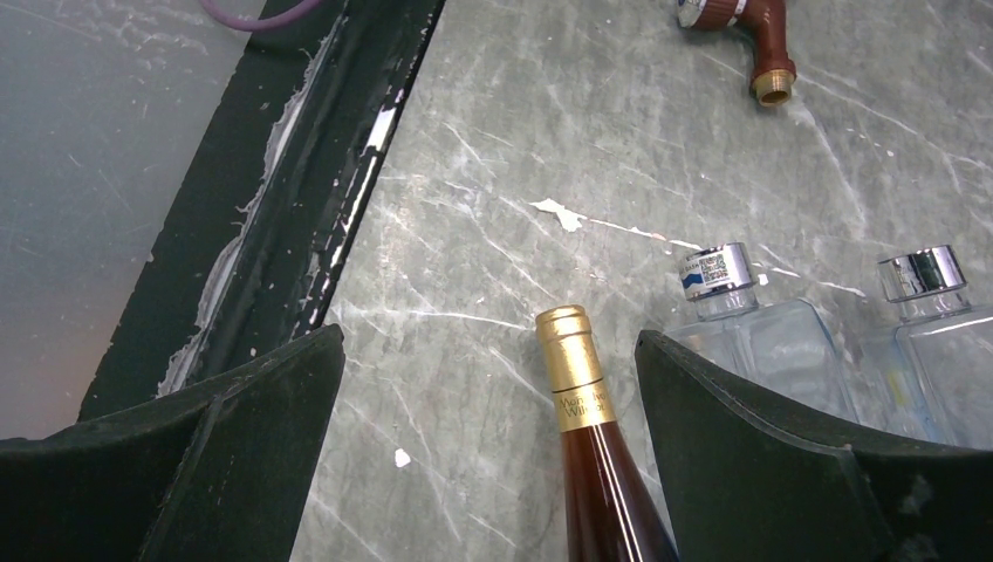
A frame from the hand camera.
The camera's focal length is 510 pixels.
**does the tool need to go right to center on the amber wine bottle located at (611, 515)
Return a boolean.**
true

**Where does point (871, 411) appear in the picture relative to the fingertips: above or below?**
below

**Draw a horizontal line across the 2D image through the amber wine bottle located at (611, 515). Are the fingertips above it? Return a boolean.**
true

